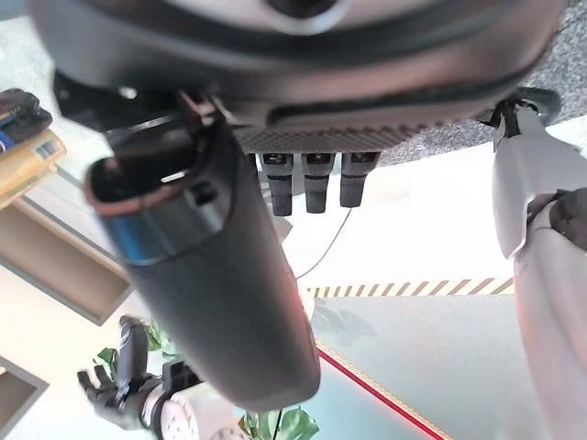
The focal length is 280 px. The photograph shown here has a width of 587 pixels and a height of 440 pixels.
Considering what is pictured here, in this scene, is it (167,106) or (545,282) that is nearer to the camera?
(167,106)

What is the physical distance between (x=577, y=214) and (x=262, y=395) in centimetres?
32.5

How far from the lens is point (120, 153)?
1.98 inches

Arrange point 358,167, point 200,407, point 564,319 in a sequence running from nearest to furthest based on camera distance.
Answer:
point 358,167 < point 564,319 < point 200,407

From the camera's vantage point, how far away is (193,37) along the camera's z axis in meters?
0.04

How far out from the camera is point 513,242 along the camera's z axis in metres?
0.28

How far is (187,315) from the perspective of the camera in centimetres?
6.3

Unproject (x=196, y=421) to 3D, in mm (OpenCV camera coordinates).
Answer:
(-95, 192, 275)

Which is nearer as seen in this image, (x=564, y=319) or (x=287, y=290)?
(x=287, y=290)

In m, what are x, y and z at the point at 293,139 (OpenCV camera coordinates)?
(0.000, -0.026, 0.080)

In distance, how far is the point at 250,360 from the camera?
3.06 inches

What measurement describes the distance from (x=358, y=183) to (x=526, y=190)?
10.67 inches

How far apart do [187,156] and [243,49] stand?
0.02 meters

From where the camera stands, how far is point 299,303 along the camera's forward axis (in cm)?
8.6

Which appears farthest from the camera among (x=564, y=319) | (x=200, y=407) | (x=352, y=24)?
(x=200, y=407)

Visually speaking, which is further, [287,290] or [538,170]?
[538,170]

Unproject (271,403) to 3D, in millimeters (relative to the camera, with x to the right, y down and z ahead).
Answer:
(-7, 59, 93)

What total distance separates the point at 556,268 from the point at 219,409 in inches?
13.23

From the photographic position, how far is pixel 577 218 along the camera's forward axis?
0.25 m

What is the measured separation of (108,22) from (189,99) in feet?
0.05

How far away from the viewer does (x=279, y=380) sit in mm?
87

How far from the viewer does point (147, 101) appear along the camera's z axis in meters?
0.05

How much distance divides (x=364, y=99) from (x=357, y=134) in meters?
0.02
